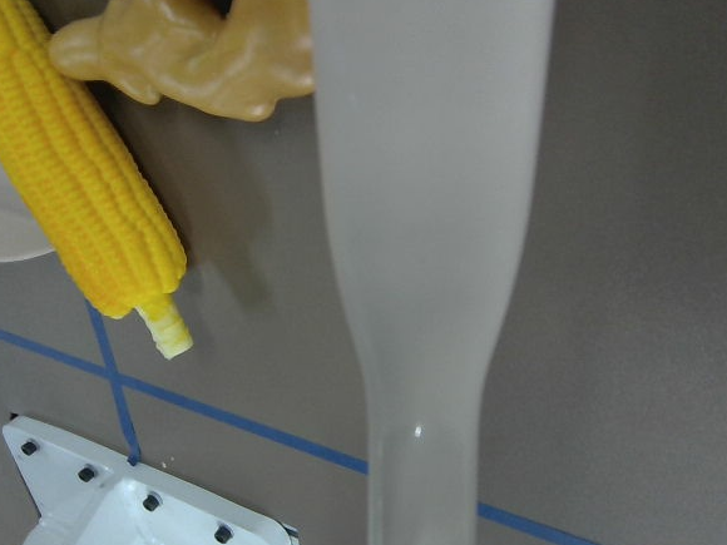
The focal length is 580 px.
Q: How much more depth does the spot at pixel (36, 89) have than the spot at pixel (715, 44)?
a) 8 centimetres
b) 5 centimetres
c) 3 centimetres
A: a
Q: Would you say the spot at pixel (493, 302) sits under 34 centimetres away from the camera?
a) Yes
b) No
A: a
Q: Between the spot at pixel (695, 420) and the spot at pixel (179, 543), which is at greater depth?
a) the spot at pixel (695, 420)
b) the spot at pixel (179, 543)
A: b
